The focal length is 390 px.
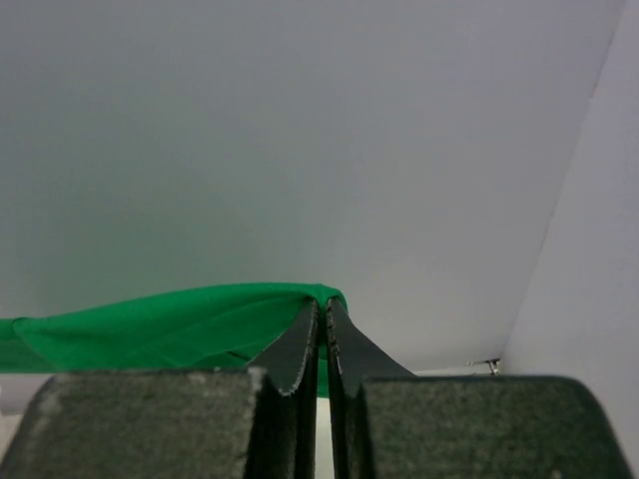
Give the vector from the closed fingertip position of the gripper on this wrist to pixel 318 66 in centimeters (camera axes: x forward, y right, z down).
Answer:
(25.2, -0.8, -20.2)

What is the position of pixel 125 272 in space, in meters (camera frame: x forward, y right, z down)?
(0.566, -0.293, 0.039)

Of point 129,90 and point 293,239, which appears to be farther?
point 293,239

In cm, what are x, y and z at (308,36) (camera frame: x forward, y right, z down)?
(38.2, -1.9, -20.5)

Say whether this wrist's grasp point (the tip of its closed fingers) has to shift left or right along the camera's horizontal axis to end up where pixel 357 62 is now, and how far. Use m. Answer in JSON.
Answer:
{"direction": "right", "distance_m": 0.033}

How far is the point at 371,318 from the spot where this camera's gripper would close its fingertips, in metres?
0.533

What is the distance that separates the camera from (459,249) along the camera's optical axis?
22.90 inches

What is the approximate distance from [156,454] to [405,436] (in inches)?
0.76

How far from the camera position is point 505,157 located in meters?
0.488

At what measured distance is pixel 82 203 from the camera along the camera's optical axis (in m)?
0.487

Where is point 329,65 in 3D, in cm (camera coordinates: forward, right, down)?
(40.1, 0.2, -18.5)

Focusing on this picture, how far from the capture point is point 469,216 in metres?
0.542

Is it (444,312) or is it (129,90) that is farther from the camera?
(444,312)

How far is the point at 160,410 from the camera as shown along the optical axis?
0.032 m

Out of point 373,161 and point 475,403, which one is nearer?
point 475,403

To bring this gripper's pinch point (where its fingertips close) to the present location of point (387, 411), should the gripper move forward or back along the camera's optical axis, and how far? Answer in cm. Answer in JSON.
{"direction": "back", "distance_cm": 11.7}

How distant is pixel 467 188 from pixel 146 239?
43.6 cm

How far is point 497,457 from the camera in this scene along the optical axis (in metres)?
0.029

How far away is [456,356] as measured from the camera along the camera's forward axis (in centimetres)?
75.8

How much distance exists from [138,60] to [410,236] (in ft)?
1.280

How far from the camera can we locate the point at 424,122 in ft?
1.477

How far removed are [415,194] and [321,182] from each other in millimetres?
125

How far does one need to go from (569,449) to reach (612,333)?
0.550m

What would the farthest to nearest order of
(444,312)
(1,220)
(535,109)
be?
1. (444,312)
2. (1,220)
3. (535,109)

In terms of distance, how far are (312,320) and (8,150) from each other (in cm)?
49.6

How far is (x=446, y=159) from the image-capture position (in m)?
0.484

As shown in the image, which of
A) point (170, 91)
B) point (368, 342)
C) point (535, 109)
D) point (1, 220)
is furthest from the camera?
point (1, 220)
